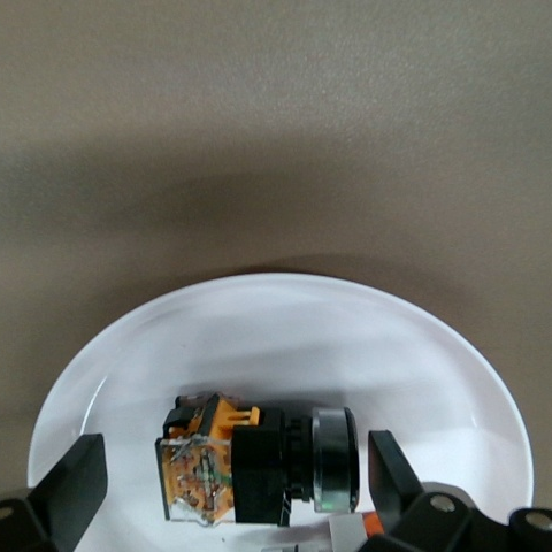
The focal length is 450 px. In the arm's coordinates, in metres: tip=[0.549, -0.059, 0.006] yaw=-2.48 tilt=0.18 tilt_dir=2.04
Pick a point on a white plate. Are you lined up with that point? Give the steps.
White plate: at (330, 342)
Spot straight below the gripper: (236, 439)
Gap right in the image ≈ 0.034 m
Gap up in the image ≈ 0.034 m
Image right, in the arm's axes = (cos(yaw), sin(yaw)) = (cos(-2.48), sin(-2.48)) = (-0.789, -0.614)
Image up, in the arm's axes = (-sin(yaw), cos(yaw)) = (0.614, -0.789)
Move = gap right × image right + gap up × image up = 0.034 × (-0.789, -0.614) + 0.034 × (0.614, -0.789) = (-0.006, -0.048) m
Goal = tip + move = (0.549, -0.059) + (-0.006, -0.048) = (0.543, -0.107) m
Length of the move = √((-0.006)² + (-0.048)²) = 0.048 m
Lined up (within 0.02 m)? 0.048 ≥ 0.02, so no
